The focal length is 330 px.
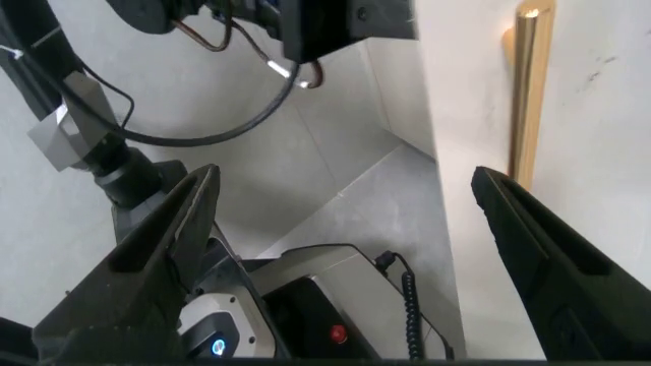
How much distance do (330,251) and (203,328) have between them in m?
0.27

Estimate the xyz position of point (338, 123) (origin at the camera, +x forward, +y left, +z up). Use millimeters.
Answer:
(904, -37, 157)

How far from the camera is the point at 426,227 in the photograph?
2.793 feet

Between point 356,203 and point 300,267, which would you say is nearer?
point 300,267

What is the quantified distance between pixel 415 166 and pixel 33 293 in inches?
39.11

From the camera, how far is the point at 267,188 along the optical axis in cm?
90.7

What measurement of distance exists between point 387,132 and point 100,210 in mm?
758

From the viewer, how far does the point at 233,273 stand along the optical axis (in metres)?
0.54

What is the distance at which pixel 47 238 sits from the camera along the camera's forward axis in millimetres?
692

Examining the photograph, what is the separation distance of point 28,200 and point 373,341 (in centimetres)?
69.2

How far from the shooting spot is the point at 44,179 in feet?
2.08

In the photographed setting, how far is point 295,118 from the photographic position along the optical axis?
831 millimetres

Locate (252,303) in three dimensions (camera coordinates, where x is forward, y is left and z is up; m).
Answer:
(0.487, 0.105, -0.178)

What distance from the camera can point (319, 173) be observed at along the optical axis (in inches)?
38.12

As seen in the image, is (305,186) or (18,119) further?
(305,186)

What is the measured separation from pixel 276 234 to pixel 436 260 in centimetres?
46.9

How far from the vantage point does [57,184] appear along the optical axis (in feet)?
2.13

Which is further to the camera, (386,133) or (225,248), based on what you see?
(386,133)

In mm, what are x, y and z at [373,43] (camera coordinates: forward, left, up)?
(734, -108, 305)

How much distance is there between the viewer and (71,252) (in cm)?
73.6

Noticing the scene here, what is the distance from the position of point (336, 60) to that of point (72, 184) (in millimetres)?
621
